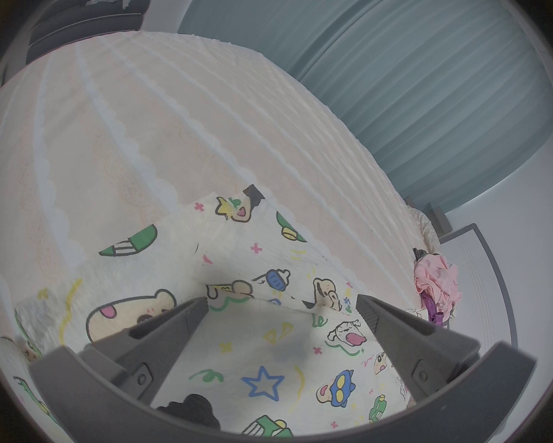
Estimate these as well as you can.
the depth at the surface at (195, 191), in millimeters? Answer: about 118 mm
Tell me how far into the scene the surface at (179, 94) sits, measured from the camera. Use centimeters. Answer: about 16 cm
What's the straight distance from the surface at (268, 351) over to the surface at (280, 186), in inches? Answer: about 6 in
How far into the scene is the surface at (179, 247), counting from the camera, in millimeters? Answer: about 91 mm
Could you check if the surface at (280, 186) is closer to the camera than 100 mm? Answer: no
